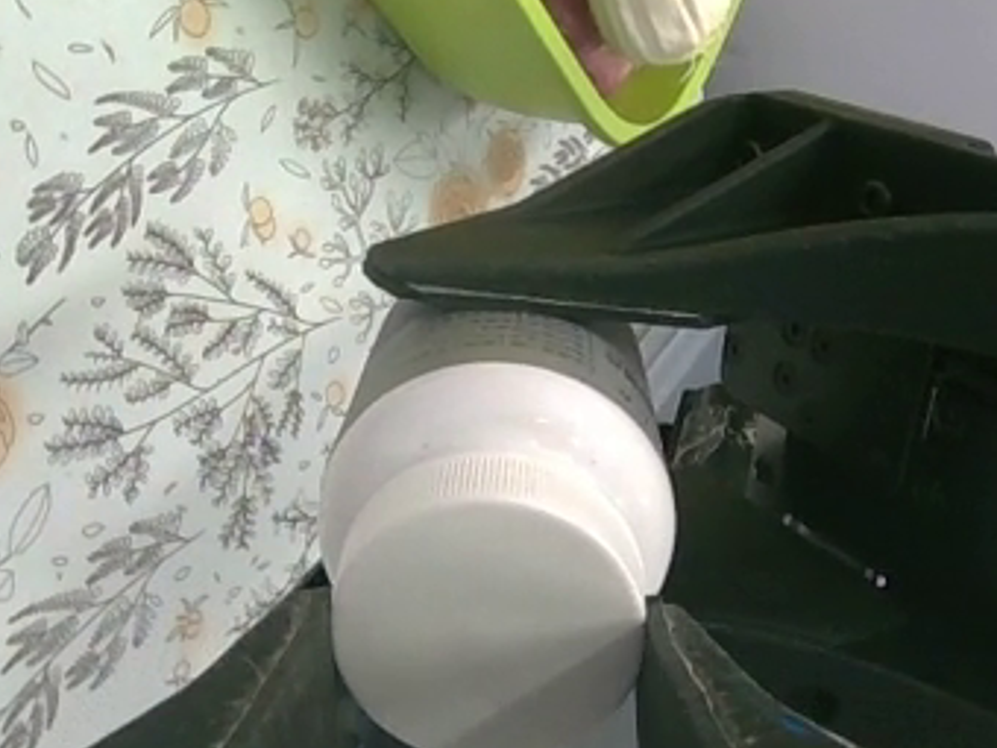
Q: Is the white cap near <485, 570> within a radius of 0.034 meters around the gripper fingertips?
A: yes
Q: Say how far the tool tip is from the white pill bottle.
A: 0.023 meters
